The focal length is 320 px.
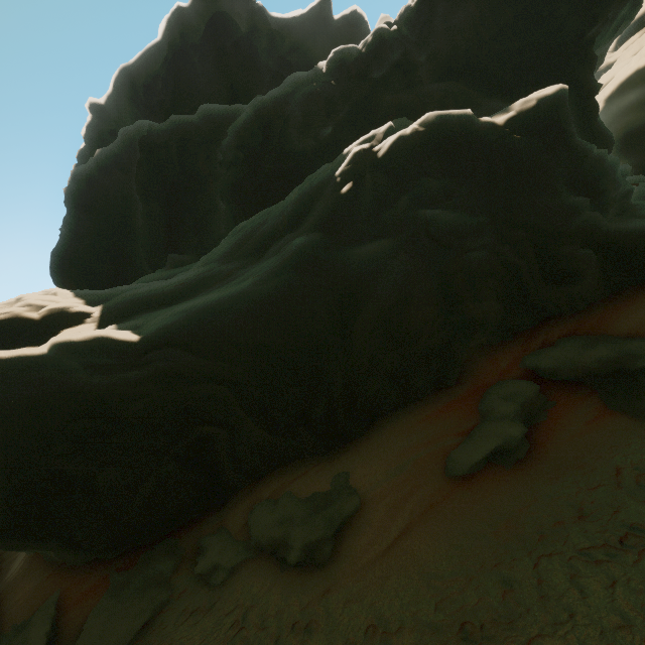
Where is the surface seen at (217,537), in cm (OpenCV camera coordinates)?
(-337, 689, 1033)

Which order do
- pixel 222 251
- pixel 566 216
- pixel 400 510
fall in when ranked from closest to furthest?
pixel 400 510 → pixel 566 216 → pixel 222 251

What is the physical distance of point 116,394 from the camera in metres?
9.47

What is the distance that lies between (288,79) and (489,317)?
2193 centimetres

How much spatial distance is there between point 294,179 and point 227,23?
33413 mm

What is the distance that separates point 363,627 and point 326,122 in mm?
22210

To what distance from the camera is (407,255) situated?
10641 mm

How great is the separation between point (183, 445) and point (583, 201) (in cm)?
1467

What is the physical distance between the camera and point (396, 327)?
1052cm

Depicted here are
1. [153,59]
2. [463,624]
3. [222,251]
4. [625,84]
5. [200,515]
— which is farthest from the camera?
[153,59]

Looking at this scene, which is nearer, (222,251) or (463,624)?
(463,624)

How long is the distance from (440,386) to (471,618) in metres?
6.10

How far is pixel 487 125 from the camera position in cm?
1066

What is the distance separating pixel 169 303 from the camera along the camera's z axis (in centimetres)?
1202

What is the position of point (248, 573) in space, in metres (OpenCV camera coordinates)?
(-2.01, 6.81, 8.73)

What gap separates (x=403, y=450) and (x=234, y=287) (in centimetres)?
682

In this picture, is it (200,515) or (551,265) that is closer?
(551,265)

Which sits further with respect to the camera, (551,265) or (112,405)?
(551,265)

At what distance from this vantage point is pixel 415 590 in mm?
6516

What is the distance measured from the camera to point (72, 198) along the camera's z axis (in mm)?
25188

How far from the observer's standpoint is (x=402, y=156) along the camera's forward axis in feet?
38.1

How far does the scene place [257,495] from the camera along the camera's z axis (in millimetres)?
10789

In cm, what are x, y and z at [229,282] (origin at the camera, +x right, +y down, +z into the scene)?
(-320, -137, 1108)
